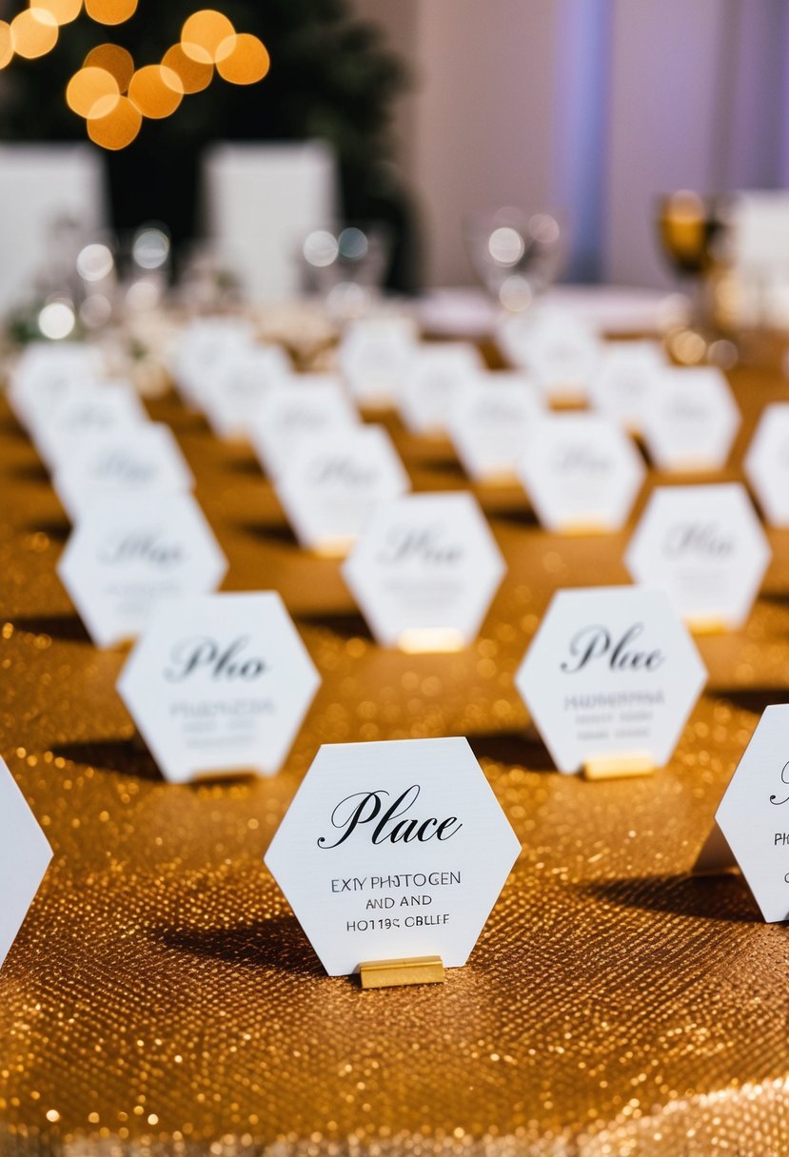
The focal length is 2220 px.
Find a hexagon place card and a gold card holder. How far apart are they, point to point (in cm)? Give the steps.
Hexagon place card: pixel (392, 852), depth ≈ 79.2 cm
Gold card holder: pixel (402, 972), depth ≈ 78.7 cm
Offset in the image plane ≈ 4.2 cm
Depth offset = 79.2 - 78.7 = 0.5 cm
Straight-line distance = √(offset in the image plane² + depth offset²) = √(4.2² + 0.5²) = 4.2 cm
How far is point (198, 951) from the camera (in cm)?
80.2
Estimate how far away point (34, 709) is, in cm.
103.7
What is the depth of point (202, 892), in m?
0.849
